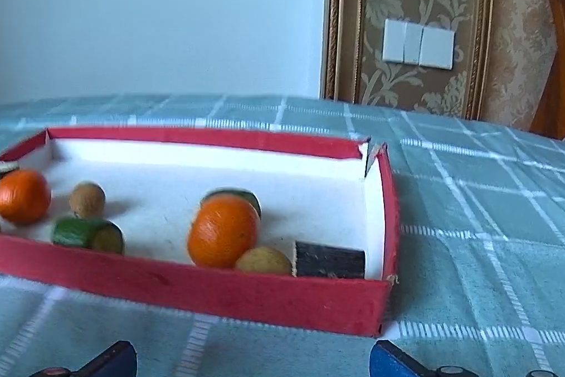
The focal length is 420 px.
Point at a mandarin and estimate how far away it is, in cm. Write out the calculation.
Location: (225, 226)
Opposite edges: (192, 224), (256, 240)
Apparent span = √((256 − 192)² + (240 − 224)²) = 66 px
Actual span ≈ 3.5 cm
Distance from the camera = focal length × actual span ÷ apparent span = 420 × 3.5 ÷ 66 = 22.3 cm
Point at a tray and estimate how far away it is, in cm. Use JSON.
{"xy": [327, 191], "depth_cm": 32.5}
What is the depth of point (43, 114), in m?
0.57
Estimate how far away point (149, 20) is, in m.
0.77
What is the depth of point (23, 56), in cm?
75.8
